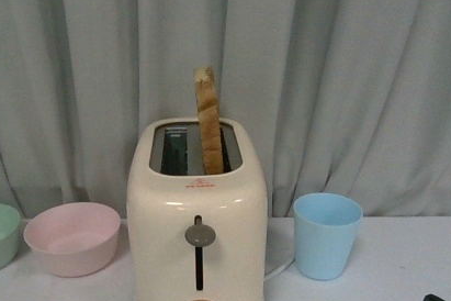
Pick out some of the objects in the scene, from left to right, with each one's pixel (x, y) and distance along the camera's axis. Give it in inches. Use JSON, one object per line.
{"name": "pink bowl", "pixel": [79, 238], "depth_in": 23.4}
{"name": "bread slice", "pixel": [205, 87], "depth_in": 15.9}
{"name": "light blue cup", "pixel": [326, 225], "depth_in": 18.4}

